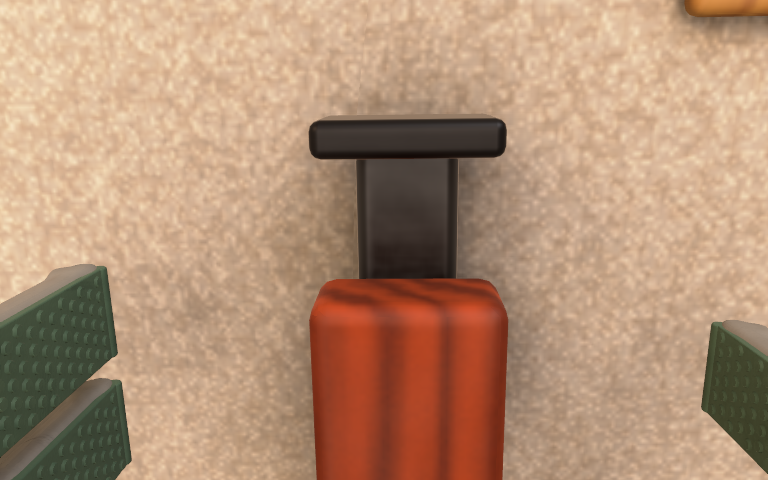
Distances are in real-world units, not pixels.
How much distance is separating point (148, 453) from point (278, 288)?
83 millimetres

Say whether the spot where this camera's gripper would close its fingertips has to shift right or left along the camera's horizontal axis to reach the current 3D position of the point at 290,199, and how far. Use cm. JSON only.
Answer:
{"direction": "left", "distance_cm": 3.8}

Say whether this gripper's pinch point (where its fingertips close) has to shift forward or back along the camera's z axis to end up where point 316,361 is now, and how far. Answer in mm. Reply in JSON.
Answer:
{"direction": "back", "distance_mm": 19}

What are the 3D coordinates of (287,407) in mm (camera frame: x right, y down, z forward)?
(-35, 60, 221)

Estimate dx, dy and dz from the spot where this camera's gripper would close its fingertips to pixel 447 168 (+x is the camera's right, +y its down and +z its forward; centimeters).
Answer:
(1.1, -5.6, 0.2)

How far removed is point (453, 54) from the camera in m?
0.186

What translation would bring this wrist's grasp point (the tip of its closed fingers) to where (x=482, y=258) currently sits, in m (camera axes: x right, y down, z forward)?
(0.025, -0.029, 0.028)

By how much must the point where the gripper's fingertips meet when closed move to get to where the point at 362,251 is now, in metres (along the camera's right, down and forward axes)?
(-0.013, -0.032, 0.010)

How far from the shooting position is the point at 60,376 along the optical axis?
0.478 feet

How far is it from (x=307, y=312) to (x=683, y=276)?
12.5cm

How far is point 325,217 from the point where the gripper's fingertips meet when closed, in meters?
0.059

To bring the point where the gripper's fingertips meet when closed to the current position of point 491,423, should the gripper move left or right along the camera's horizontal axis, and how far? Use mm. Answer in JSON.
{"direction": "right", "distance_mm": 20}

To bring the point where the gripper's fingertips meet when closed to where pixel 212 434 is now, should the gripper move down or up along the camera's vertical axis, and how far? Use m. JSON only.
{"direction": "down", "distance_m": 0.036}

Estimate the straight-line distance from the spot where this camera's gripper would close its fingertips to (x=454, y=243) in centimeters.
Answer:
3.8

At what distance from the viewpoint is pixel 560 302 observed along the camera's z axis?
20.3 centimetres

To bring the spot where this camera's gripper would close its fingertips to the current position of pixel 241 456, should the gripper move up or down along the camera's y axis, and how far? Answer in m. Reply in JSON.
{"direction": "down", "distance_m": 0.045}

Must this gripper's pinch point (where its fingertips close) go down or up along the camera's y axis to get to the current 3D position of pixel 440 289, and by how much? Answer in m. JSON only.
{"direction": "up", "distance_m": 0.022}

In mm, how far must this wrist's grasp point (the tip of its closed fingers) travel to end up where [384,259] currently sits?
32

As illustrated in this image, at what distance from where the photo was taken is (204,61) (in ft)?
0.631

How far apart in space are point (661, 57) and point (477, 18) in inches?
2.21
